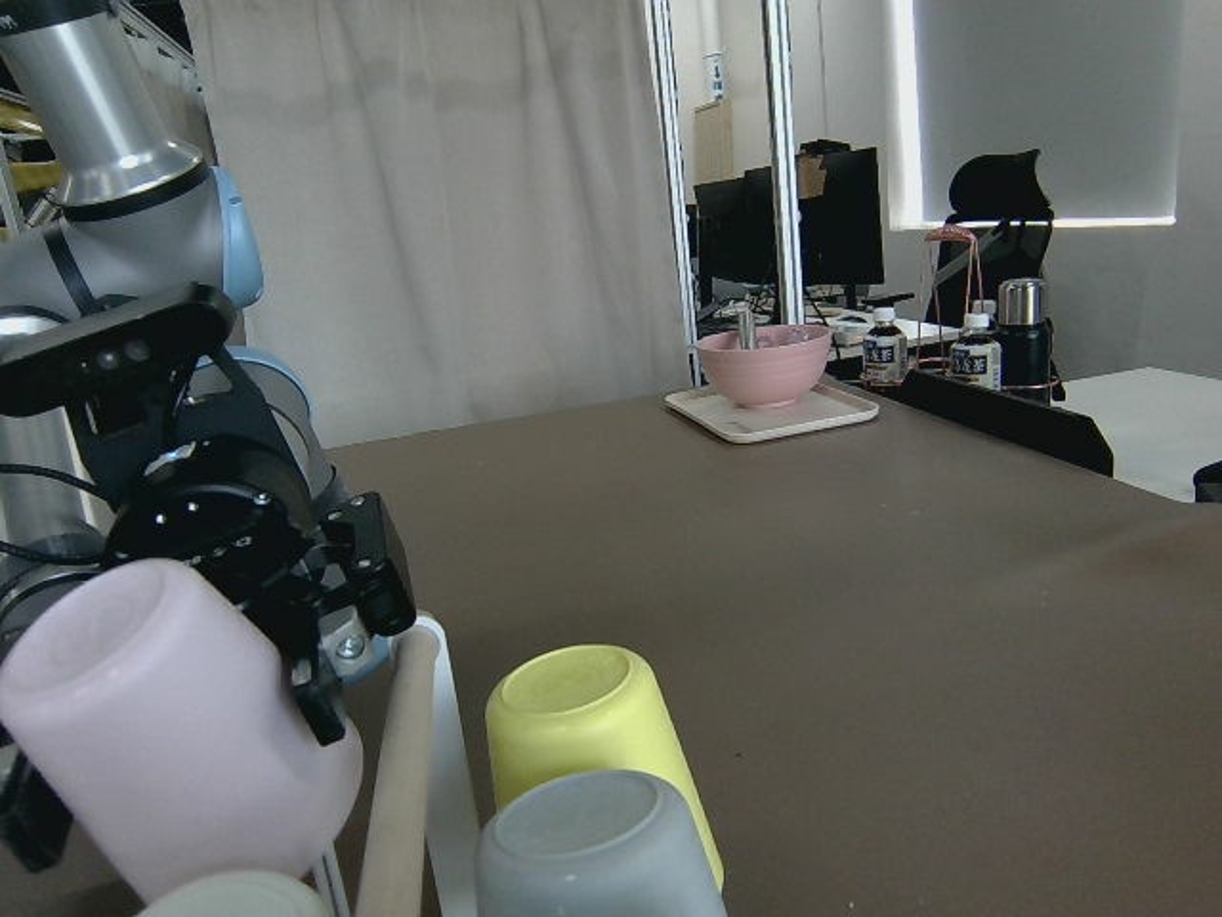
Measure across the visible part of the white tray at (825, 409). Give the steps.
Actual size ≈ 26.0 cm
Edge pixels: (684, 415), (877, 412)
Apparent size = √((877 - 684)² + (415 - 412)²) = 193 px
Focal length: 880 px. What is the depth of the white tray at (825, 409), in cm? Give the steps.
Distance from the camera = focal length × actual size / apparent size = 880 × 26.0 / 193 = 118.5 cm
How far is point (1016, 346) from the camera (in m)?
1.171
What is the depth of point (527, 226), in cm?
195.1
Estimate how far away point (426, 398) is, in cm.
196.5
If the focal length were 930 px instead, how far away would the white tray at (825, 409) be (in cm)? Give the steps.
Distance from the camera = focal length × actual size / apparent size = 930 × 26.0 / 193 = 125.3 cm
